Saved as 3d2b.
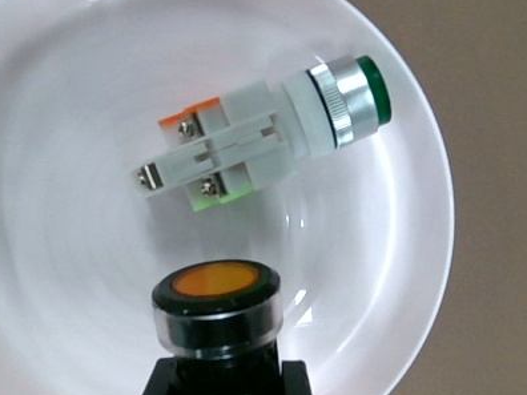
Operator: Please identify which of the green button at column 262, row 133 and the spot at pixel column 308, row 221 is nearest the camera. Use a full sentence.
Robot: Between the spot at pixel column 308, row 221 and the green button at column 262, row 133, the nearer to the camera turns out to be the green button at column 262, row 133.
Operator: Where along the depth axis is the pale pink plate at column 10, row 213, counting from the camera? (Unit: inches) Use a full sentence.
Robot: Along the camera's viewing axis, the pale pink plate at column 10, row 213 is 7.2 inches out.
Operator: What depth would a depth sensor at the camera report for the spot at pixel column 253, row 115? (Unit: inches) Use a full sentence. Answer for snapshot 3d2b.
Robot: The depth at the spot at pixel column 253, row 115 is 5.8 inches.
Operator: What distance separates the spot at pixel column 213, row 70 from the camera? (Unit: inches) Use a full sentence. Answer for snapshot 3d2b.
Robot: The spot at pixel column 213, row 70 sits 7.0 inches from the camera.
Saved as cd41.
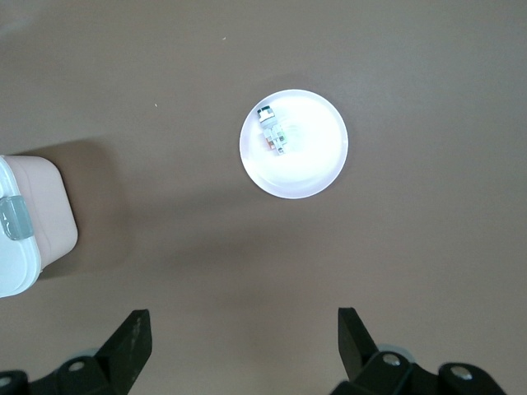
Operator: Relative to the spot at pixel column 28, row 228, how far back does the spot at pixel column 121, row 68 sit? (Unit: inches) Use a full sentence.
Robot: The additional distance from the camera to the spot at pixel column 121, row 68, beyond the spot at pixel column 28, row 228, is 3.5 inches.
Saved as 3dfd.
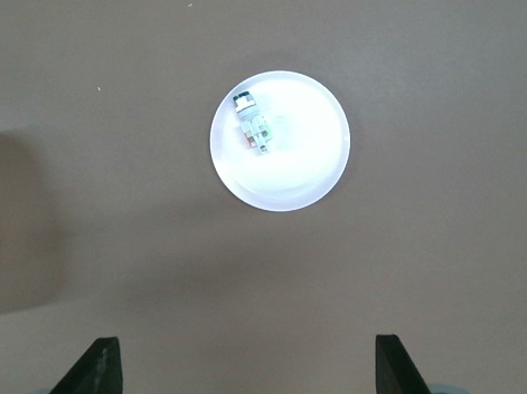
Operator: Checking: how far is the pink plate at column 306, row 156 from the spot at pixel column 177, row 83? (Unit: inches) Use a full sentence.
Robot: Measured point to point, the pink plate at column 306, row 156 and the spot at pixel column 177, row 83 are 7.9 inches apart.
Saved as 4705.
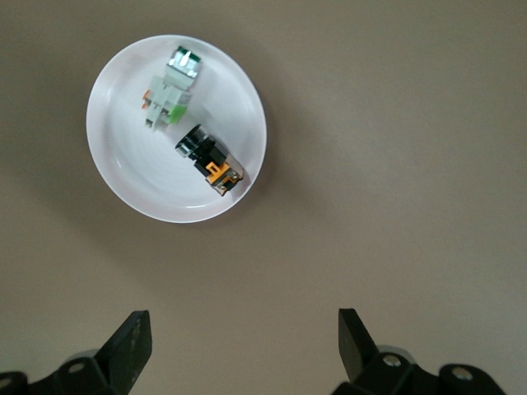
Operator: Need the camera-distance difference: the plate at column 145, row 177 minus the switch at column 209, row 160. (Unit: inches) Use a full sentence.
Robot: Measured from the camera, the plate at column 145, row 177 sits behind the switch at column 209, row 160 by 1.8 inches.
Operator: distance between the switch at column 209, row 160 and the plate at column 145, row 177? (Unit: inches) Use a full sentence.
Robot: The distance of the switch at column 209, row 160 from the plate at column 145, row 177 is about 3.6 inches.
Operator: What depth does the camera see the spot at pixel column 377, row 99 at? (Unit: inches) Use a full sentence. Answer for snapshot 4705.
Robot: The image puts the spot at pixel column 377, row 99 at a depth of 12.2 inches.
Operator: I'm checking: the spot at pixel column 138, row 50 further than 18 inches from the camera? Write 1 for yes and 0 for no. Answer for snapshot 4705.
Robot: 0
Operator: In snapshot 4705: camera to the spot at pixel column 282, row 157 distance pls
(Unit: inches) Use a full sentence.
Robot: The spot at pixel column 282, row 157 lies at roughly 13.0 inches from the camera.
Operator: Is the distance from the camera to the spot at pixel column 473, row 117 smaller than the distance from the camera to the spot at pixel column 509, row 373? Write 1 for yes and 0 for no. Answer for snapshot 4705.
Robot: 1
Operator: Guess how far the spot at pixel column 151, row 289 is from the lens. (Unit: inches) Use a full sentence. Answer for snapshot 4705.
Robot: The depth at the spot at pixel column 151, row 289 is 15.1 inches.
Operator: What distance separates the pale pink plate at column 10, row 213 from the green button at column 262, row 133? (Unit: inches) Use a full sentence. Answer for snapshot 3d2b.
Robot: distance from the pale pink plate at column 10, row 213 to the green button at column 262, row 133 is roughly 3.9 inches
